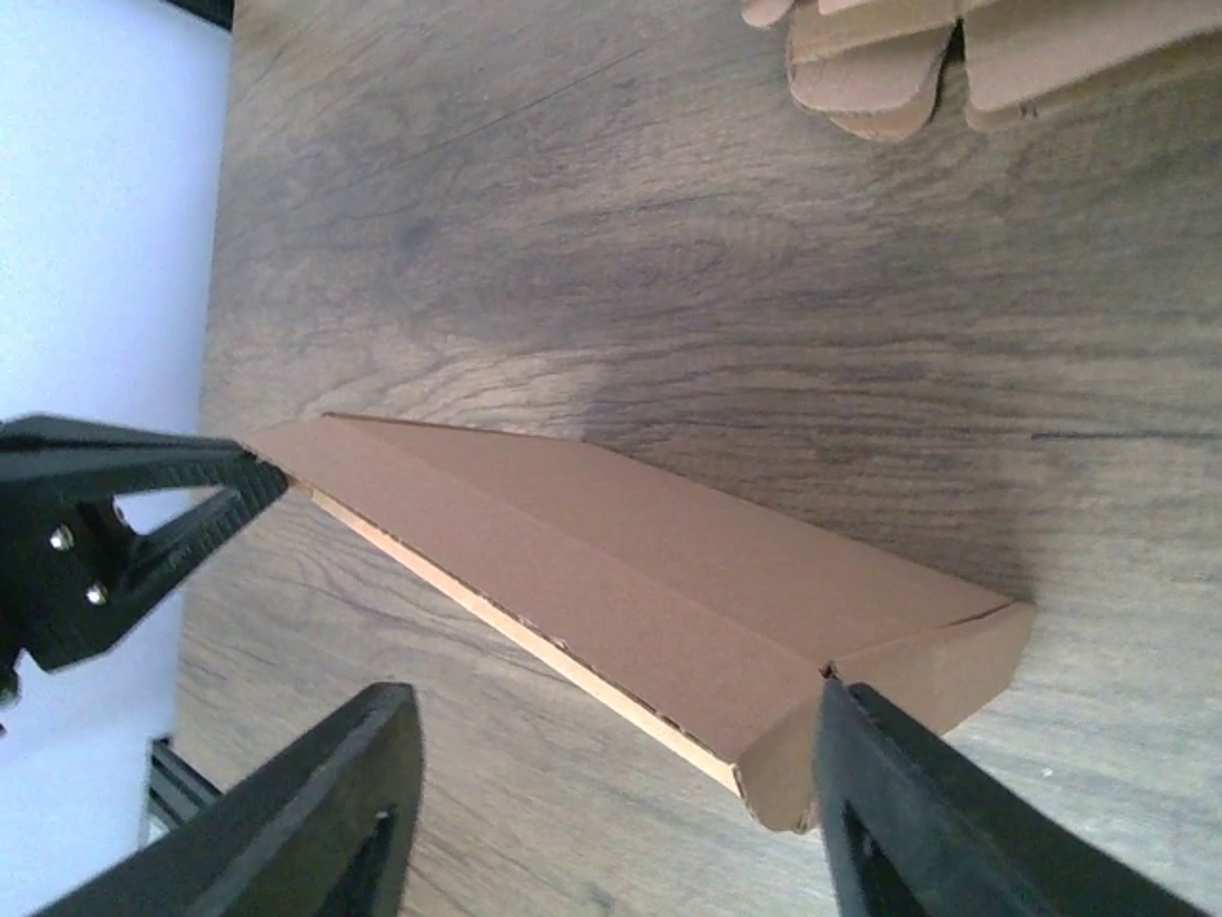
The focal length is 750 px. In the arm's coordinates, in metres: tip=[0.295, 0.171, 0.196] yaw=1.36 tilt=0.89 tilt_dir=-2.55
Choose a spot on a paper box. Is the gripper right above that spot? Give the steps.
Paper box: pixel (701, 610)
Going straight down, the gripper lands at: (777, 687)
Gap right in the picture ≈ -0.023 m
Gap up in the picture ≈ 0.011 m
Picture right, in the arm's axes = (cos(yaw), sin(yaw)) = (cos(1.36), sin(1.36)) = (0.209, 0.978)
Picture up, in the arm's axes = (-sin(yaw), cos(yaw)) = (-0.978, 0.209)
Move = gap right * picture right + gap up * picture up = -0.023 * (0.209, 0.978) + 0.011 * (-0.978, 0.209) = (-0.016, -0.020) m
Target = tip + move = (0.295, 0.171) + (-0.016, -0.020) = (0.279, 0.151) m
Distance to move = sqrt((-0.016)^2 + (-0.020)^2) = 0.026 m
Lined up (within 0.02 m)? 0.026 >= 0.02, so no
